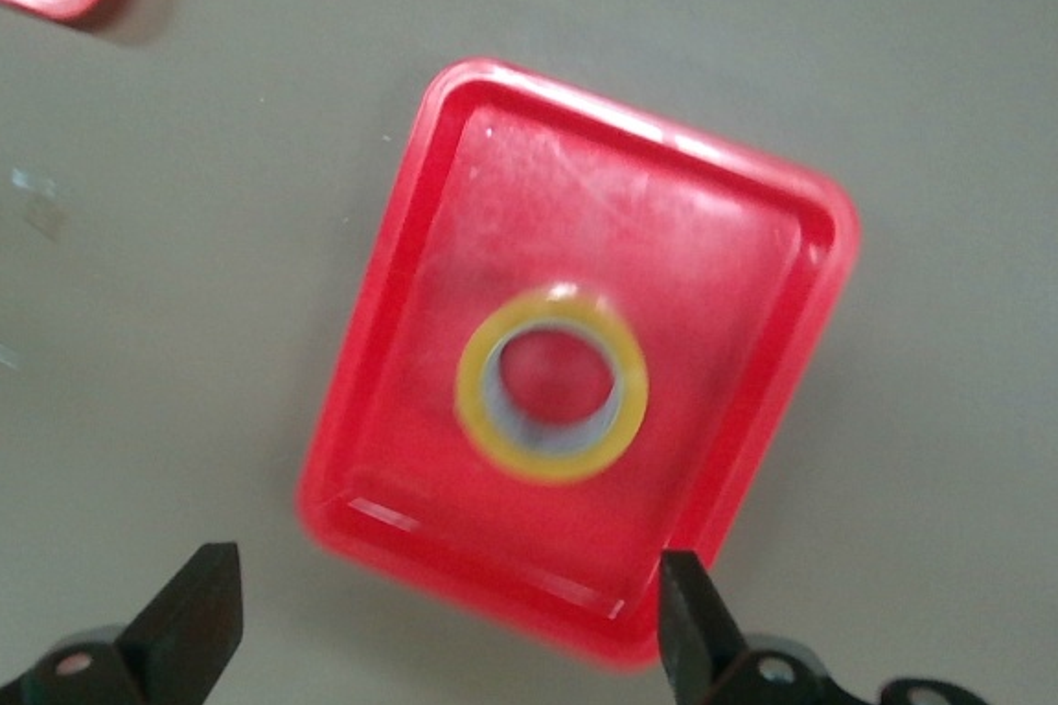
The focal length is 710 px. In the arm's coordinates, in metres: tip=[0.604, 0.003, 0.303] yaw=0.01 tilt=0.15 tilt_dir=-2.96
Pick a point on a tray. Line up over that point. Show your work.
Tray: pixel (462, 214)
Where the gripper would land: (549, 333)
Offset right in the picture ≈ -0.055 m
Offset up in the picture ≈ 0.077 m
Picture right, in the arm's axes = (cos(yaw), sin(yaw)) = (cos(0.01), sin(0.01)) = (1.000, 0.010)
Picture up, in the arm's axes = (-sin(yaw), cos(yaw)) = (-0.010, 1.000)
Move = offset right × picture right + offset up × picture up = -0.055 × (1.000, 0.010) + 0.077 × (-0.010, 1.000) = (-0.056, 0.076) m
New position = tip + move = (0.604, 0.003) + (-0.056, 0.076) = (0.548, 0.079) m
Length of the move = √((-0.056)² + 0.076²) = 0.094 m
Lined up to begin with (within 0.02 m)? 0.094 ≥ 0.02, so no
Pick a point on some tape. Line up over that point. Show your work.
Tape: pixel (483, 404)
Where the gripper would land: (549, 333)
Offset right in the picture ≈ -0.042 m
Offset up in the picture ≈ -0.044 m
Picture right, in the arm's axes = (cos(yaw), sin(yaw)) = (cos(0.01), sin(0.01)) = (1.000, 0.010)
Picture up, in the arm's axes = (-sin(yaw), cos(yaw)) = (-0.010, 1.000)
Move = offset right × picture right + offset up × picture up = -0.042 × (1.000, 0.010) + (-0.044) × (-0.010, 1.000) = (-0.042, -0.044) m
New position = tip + move = (0.604, 0.003) + (-0.042, -0.044) = (0.562, -0.041) m
Length of the move = √((-0.042)² + (-0.044)²) = 0.061 m
Lined up to begin with (within 0.02 m)? 0.061 ≥ 0.02, so no
